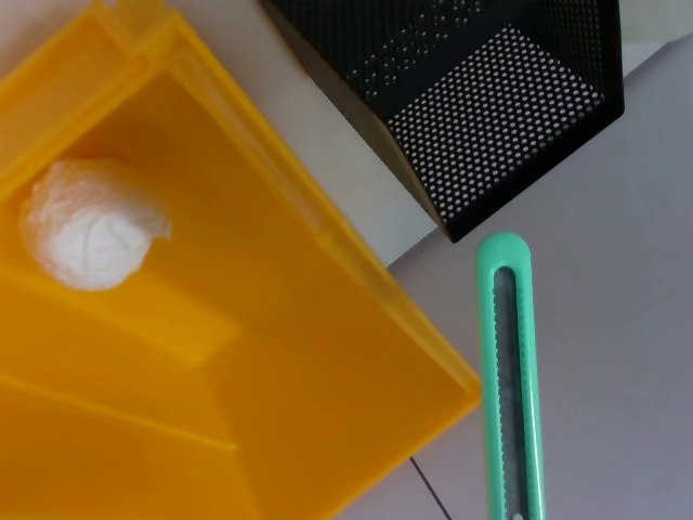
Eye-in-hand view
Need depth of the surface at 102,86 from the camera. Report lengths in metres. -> 0.177
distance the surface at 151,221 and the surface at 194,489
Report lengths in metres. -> 0.131
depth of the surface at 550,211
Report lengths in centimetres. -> 39.8
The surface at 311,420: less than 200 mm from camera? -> Nope.
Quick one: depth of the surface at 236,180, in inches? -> 11.8
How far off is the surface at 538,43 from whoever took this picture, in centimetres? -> 23.4
